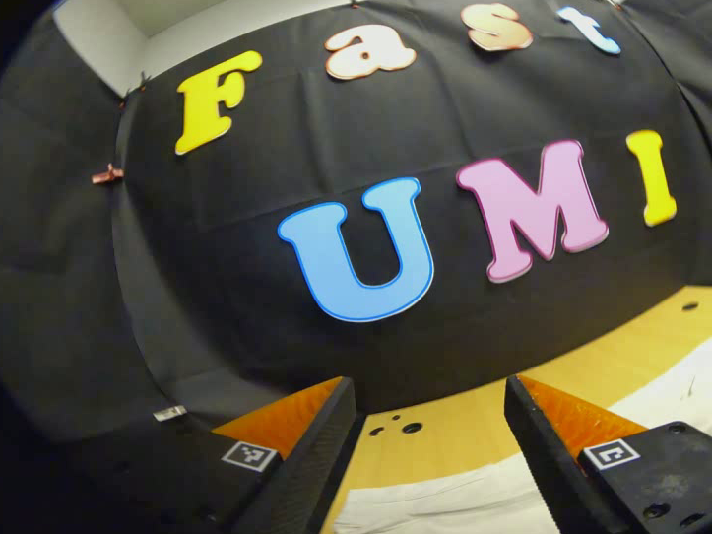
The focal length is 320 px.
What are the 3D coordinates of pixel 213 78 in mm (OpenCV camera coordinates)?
(-480, -612, 727)

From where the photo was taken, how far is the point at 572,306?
25.27 inches

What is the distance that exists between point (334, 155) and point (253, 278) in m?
0.375

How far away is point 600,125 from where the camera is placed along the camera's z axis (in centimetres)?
57.0

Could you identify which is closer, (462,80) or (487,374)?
(462,80)

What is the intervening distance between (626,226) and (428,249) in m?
0.541

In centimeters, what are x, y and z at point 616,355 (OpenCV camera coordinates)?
(62.2, 27.7, 55.6)

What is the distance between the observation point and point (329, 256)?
0.700 meters

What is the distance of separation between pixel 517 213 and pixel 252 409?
0.885 metres

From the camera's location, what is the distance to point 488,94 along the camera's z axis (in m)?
0.616

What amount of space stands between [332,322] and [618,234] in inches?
30.06

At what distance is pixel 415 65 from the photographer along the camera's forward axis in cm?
63.9

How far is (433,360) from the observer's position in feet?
2.388

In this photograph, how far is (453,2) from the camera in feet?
1.973

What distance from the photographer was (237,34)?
715mm

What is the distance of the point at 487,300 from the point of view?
0.669 m

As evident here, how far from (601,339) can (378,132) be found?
87.6cm

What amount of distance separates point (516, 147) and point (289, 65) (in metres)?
0.660

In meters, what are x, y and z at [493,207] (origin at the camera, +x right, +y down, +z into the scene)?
(0.303, -0.149, 0.636)
